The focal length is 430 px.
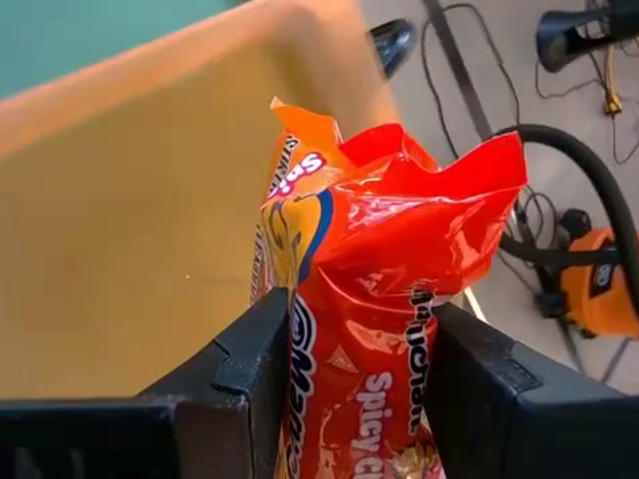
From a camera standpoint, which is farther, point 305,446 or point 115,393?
point 115,393

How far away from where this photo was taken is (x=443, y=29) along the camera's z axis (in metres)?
1.48

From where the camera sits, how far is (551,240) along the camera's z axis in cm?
192.4

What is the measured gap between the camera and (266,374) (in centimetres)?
7.1

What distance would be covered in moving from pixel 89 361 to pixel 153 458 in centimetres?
19.5

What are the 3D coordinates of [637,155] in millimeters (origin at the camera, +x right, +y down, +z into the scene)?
(1711, -456, 2331)

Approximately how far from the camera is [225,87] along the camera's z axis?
0.756 ft

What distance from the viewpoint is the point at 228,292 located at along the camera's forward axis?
0.24 m

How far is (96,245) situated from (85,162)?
39mm

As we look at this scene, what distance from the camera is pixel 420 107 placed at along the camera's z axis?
4.772ft

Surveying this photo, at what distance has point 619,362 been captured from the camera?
241.5 cm

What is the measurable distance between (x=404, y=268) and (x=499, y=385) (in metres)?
0.02

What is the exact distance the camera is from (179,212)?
0.22 metres

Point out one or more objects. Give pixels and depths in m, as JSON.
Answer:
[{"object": "red packet", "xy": [361, 268], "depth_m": 0.074}]

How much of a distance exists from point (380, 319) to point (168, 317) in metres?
0.17

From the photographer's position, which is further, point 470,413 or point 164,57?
point 164,57

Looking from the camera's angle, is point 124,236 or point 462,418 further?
point 124,236

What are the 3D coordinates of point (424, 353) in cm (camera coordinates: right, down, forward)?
(1.9, 2.1, 7.9)
